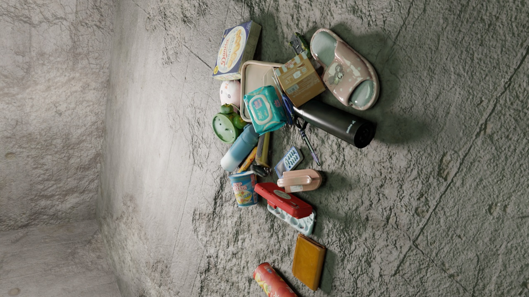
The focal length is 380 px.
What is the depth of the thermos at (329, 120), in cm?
96.4
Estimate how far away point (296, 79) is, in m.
0.958
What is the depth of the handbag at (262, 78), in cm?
113.8
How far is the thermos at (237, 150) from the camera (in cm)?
131.1
